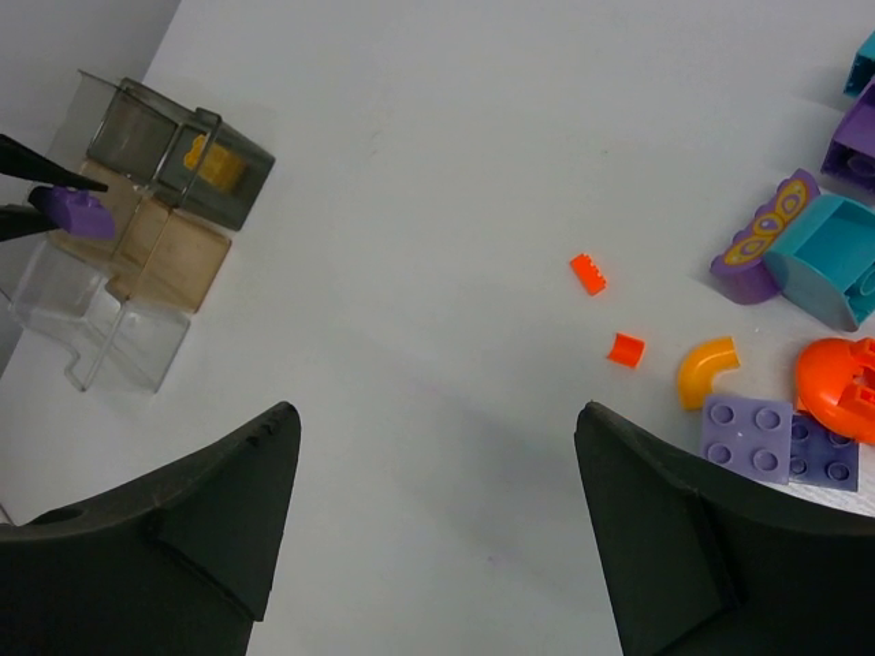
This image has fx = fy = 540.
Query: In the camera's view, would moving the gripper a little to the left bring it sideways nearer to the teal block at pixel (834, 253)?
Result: no
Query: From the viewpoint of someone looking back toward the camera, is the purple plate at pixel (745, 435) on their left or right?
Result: left
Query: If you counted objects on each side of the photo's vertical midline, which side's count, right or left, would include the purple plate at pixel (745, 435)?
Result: right
